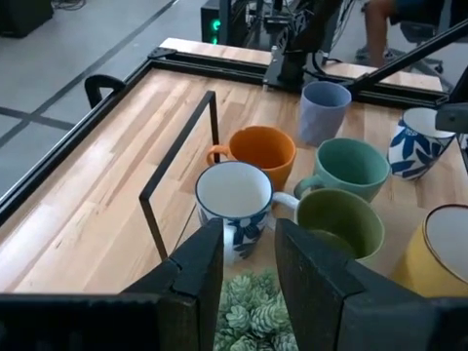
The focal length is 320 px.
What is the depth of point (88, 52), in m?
2.859
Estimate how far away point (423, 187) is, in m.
0.552
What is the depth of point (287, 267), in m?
0.091
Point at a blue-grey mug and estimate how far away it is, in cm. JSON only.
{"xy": [324, 110], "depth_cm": 55.3}
